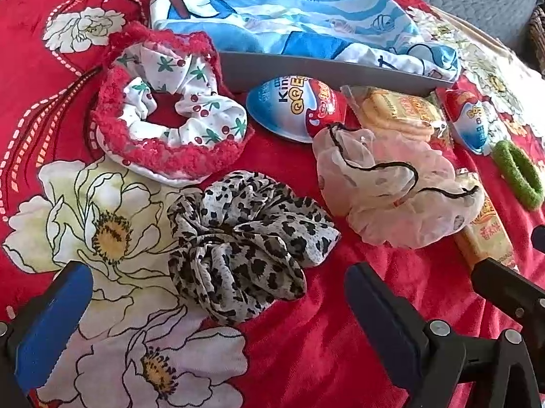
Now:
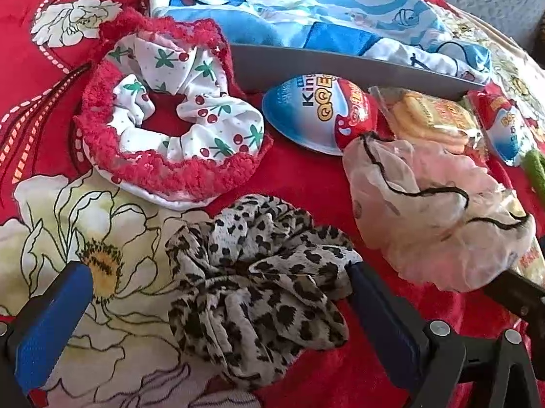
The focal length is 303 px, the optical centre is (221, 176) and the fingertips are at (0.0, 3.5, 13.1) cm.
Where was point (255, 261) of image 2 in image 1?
[238, 224]
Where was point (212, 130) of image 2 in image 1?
[205, 122]
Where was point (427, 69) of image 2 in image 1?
[394, 69]
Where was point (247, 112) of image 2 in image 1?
[233, 108]
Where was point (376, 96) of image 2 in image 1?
[347, 94]
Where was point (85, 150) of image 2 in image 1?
[99, 139]
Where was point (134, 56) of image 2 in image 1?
[139, 62]
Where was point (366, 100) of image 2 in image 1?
[334, 97]
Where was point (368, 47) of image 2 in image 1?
[339, 51]
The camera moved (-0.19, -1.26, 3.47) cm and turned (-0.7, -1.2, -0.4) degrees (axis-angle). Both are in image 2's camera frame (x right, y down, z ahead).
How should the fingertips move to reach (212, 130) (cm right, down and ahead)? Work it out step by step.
Same point in image 1: (205, 122)
Lens distortion: small
Without the rotation = (205, 122) rotated by (0.7, 1.2, 0.4) degrees = (212, 118)
Parallax in y = 118 - 130 = -12 px
Pixels from centre = 118 - 176 = -58 px
Depth = (focal length · move down - pixels from centre · move ahead) / parallax = (303 · (-1.26) - (-58) · 3.47) / (-12) = (-381.78 - (-201.26)) / (-12) = -180.52 / (-12) = 15.0 cm
Right of the camera = (x - centre x) · depth / focal length = (212 - 221) · 15.0 / 303 = -0.4 cm
Down from the camera = (y - centre y) · depth / focal length = (130 - 176) · 15.0 / 303 = -2.3 cm
From the fingertips = (right, down, depth) - fingertips = (-0.4, -2.3, 15.0) - (0.0, 3.5, 13.1) = (-0.4, -5.8, 1.9) cm
If I closed now, would that point be between the fingertips? no
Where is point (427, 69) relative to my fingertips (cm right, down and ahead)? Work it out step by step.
Same point in image 1: (394, 69)
Lens distortion: too large to triangulate
Estimated depth ≈ 18.2 cm
Right of the camera ≈ 15.9 cm
Down from the camera ≈ -8.2 cm
From the fingertips = (right, down, depth) - fingertips = (15.9, -8.2, 18.2) - (0.0, 3.5, 13.1) = (15.9, -11.7, 5.1) cm
If I closed now, would that point be between the fingertips? no
